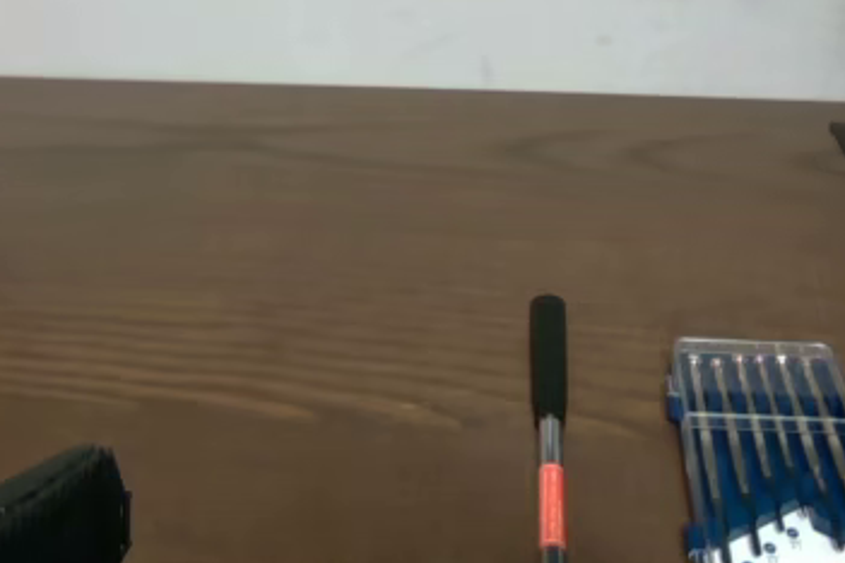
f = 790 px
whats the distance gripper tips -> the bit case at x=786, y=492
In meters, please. 0.225 m.
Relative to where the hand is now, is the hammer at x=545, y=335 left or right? Right.
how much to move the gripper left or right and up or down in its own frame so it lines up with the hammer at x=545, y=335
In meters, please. Right 0.016 m, down 0.137 m.
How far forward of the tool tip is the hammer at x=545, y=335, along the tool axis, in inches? 9.2 in.
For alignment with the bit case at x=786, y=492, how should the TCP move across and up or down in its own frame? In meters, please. Right 0.101 m, down 0.143 m.
